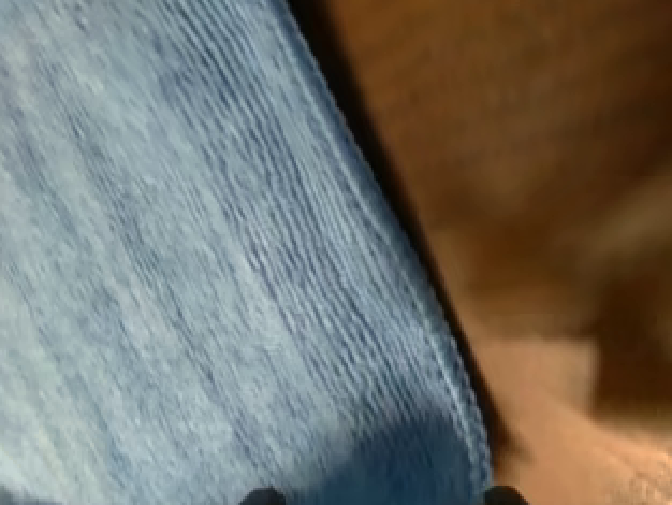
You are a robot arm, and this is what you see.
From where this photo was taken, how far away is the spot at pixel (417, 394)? Roughly 11.6 centimeters.
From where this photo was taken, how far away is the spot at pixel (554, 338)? Roughly 9.9 centimeters.
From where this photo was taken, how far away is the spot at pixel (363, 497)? Roughly 13.2 centimeters.
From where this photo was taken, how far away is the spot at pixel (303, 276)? Roughly 12.2 centimeters.
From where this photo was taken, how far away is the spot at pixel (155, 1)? Roughly 12.0 centimeters.
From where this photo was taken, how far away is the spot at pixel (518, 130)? Roughly 9.0 centimeters.
